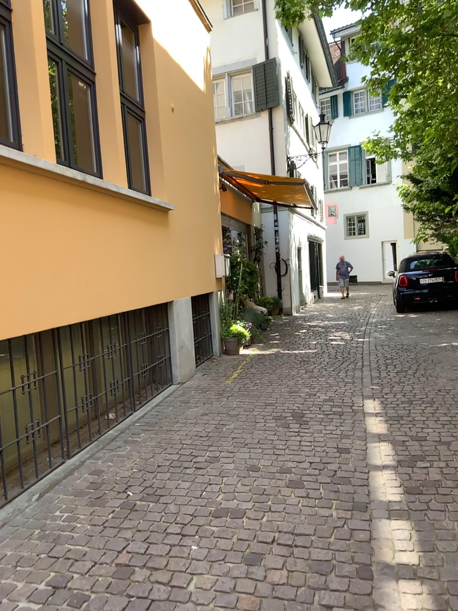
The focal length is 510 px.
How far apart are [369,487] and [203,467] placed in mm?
1091

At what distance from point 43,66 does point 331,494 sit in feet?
10.7

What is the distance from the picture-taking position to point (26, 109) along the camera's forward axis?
3312mm

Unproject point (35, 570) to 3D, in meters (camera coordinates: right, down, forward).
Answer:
(-0.90, 1.24, 2.35)

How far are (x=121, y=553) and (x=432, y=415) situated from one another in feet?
9.44

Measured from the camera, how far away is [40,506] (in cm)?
295

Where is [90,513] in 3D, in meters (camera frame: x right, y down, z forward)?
(-0.79, 1.18, 2.87)

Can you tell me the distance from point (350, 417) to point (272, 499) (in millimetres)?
1609

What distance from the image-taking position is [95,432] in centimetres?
414

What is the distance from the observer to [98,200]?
4.08m

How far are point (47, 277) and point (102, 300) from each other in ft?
2.65

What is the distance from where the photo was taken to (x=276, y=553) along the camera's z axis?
2.41 m

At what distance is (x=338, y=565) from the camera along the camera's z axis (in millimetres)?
2301

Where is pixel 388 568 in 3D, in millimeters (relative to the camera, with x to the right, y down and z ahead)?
(711, 1183, 2275)

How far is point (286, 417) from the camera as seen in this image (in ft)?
14.6

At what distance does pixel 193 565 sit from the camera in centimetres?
233

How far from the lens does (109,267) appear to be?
424 centimetres

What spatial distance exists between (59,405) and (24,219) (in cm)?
133
